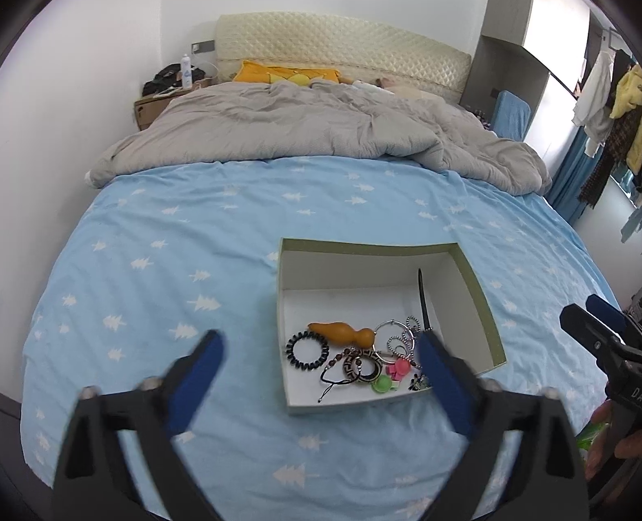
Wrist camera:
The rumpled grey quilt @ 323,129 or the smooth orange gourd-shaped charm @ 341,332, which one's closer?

The smooth orange gourd-shaped charm

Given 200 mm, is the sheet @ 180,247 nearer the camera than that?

No

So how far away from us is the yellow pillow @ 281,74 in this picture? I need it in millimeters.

1107 mm

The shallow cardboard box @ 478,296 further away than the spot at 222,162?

No

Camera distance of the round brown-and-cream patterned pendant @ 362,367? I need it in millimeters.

295 mm

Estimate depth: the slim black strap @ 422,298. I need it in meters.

0.326 m

